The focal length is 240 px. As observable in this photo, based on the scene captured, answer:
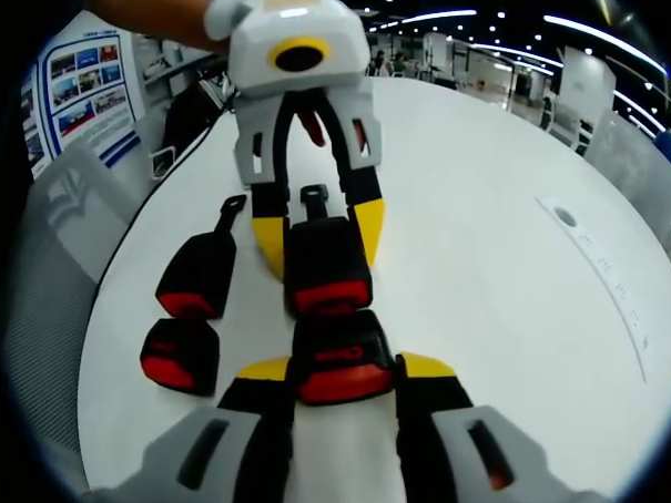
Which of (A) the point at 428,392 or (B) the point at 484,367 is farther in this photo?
(B) the point at 484,367

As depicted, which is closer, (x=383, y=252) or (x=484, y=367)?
(x=484, y=367)

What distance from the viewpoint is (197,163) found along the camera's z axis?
0.367 meters

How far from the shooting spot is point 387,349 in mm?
110

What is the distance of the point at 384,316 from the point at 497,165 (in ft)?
1.051

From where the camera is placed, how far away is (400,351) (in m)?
0.127

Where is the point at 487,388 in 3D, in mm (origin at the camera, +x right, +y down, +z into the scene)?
(92, 83, 101)

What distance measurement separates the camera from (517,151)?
341 mm

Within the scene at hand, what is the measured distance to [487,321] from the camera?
0.430 ft

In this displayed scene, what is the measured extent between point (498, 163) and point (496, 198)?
127mm

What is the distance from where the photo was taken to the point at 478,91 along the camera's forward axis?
3.846 meters

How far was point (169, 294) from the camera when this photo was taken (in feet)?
0.422

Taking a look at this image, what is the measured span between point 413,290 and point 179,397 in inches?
7.11

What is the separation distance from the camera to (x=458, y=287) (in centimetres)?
15.3

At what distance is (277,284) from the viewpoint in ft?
0.550

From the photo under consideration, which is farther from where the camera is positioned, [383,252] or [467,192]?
[467,192]

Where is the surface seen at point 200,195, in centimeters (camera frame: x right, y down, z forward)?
(-18.5, -7.7, 27.5)

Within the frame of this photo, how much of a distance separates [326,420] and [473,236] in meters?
0.187

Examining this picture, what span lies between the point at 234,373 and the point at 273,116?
0.536 ft

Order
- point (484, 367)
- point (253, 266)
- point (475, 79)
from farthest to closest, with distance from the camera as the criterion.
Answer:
point (475, 79) → point (253, 266) → point (484, 367)

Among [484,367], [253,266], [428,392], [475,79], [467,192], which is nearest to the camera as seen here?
[428,392]

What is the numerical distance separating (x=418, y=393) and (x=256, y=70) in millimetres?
154

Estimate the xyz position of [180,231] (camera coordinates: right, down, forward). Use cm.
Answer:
(-17.9, -2.4, 22.6)
